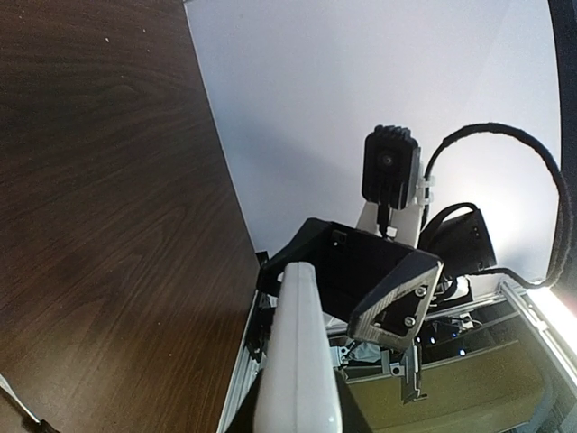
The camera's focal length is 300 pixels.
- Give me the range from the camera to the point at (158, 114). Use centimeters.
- 40.0 cm.
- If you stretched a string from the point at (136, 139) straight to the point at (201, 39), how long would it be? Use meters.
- 0.423 m.
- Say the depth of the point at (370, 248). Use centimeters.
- 20.8 cm.
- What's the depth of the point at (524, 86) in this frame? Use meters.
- 0.595 m.
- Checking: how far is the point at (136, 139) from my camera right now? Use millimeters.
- 340 mm.
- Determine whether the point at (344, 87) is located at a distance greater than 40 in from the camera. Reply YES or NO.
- NO.
